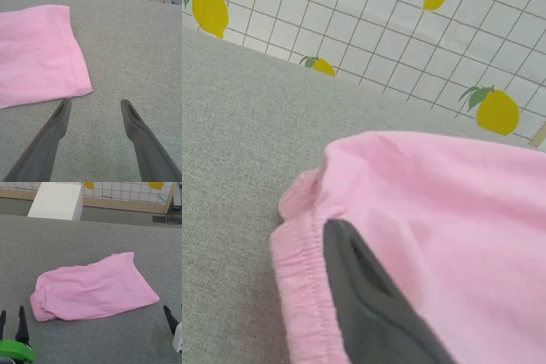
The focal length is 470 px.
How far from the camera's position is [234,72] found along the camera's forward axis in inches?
13.65

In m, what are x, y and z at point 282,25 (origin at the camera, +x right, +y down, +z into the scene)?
(-0.141, -0.276, 0.832)

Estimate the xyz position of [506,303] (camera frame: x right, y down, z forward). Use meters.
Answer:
(0.062, 0.055, 0.238)

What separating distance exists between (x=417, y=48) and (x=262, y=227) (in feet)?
2.242

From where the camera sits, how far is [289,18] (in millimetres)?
826

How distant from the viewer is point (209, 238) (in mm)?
208

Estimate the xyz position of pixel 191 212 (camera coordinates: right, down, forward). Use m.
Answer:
(-0.082, 0.015, 0.215)

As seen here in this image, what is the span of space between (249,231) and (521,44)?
0.730 m

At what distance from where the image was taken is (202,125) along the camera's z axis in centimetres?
27.3

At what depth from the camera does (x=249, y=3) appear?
81.2 cm

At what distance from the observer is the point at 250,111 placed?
30.7 centimetres

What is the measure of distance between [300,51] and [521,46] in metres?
0.347

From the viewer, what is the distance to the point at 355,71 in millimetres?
871

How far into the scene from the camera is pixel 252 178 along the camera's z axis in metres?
0.254

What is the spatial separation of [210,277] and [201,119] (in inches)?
4.83

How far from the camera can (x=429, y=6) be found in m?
0.819
